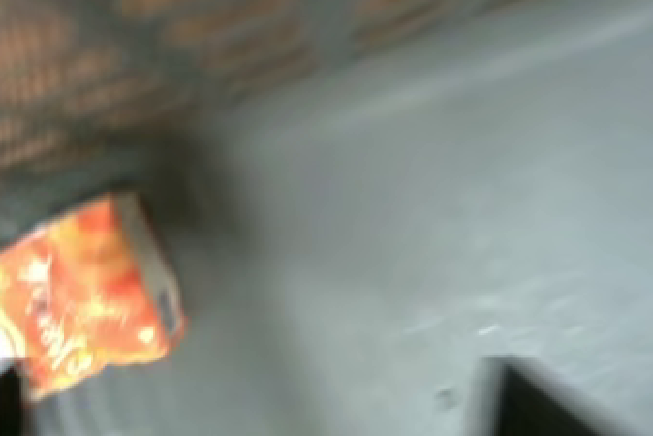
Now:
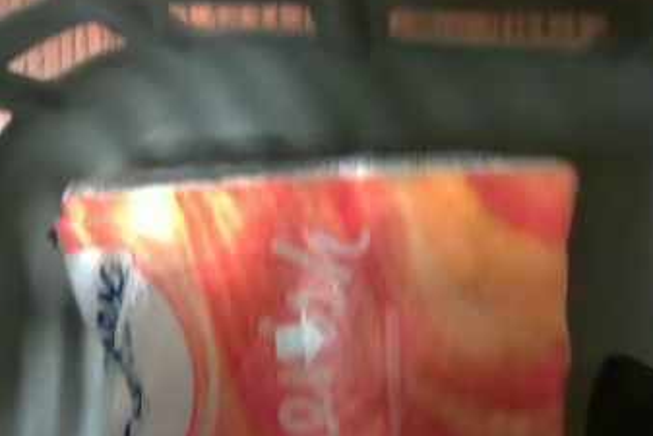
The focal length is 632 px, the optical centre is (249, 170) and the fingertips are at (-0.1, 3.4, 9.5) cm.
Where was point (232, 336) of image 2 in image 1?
[15, 320]
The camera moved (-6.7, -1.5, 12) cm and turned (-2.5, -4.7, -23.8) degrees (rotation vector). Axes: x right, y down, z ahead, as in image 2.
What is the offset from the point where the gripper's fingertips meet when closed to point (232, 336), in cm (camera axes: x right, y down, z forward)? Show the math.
Match in image 1: (15, 320)
Lens distortion: small
Without the rotation = (15, 320) rotated by (2.5, 4.7, 23.8) degrees = (39, 195)
Parallax in x = 39 − 232 = -193 px
Pixels from centre = 39 − 249 = -210 px
Depth = (focal length × move right − pixels from centre × move ahead) ÷ parallax = (632 × (-6.7) − (-210) × 12) ÷ (-193) = (-4234.4 − (-2520)) ÷ (-193) = -1714.4 ÷ (-193) = 8.9 cm
Right of the camera = (x − centre x) × depth ÷ focal length = (232 − 249) × 8.9 ÷ 632 = -0.2 cm
Down from the camera = (y − centre y) × depth ÷ focal length = (336 − 170) × 8.9 ÷ 632 = 2.3 cm
From the fingertips = (right, down, depth) − fingertips = (-0.2, 2.3, 8.9) − (-0.1, 3.4, 9.5) = (-0.1, -1.1, -0.6) cm
Between the fingers? maybe
